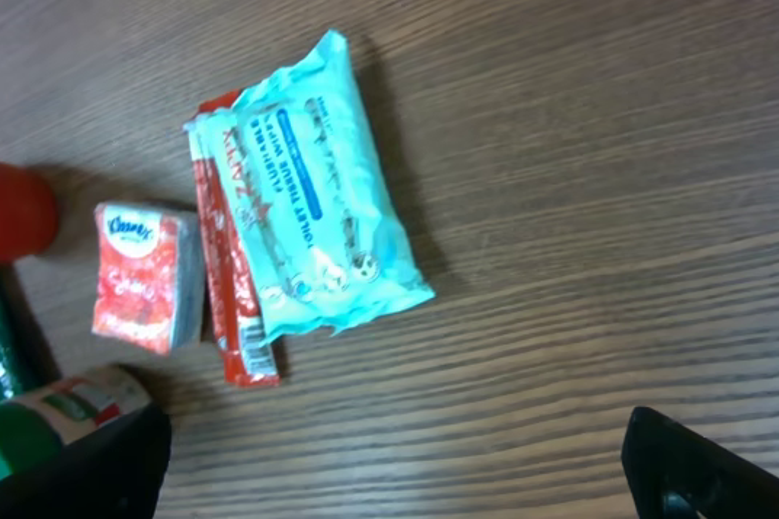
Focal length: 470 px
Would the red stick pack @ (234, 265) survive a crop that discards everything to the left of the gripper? no
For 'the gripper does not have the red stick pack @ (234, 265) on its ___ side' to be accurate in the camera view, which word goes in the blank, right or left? right
